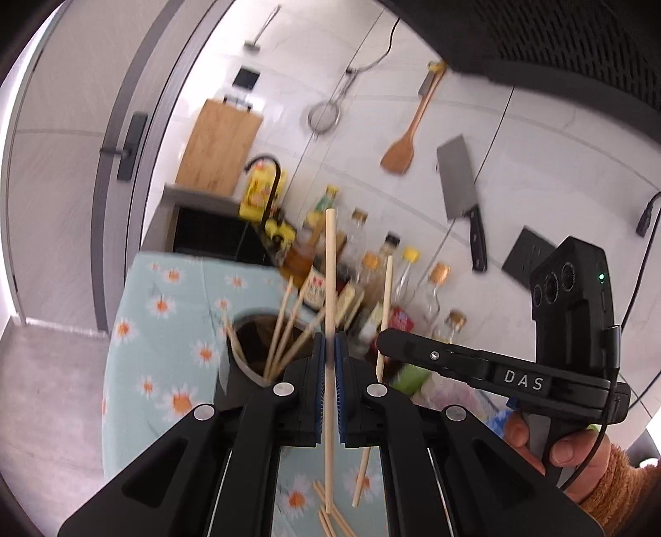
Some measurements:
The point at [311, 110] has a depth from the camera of 875 mm.
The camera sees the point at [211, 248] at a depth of 975 mm.
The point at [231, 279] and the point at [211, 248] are 494 mm apart.
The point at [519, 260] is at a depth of 345 mm.
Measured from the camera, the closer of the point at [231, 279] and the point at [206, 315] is the point at [206, 315].
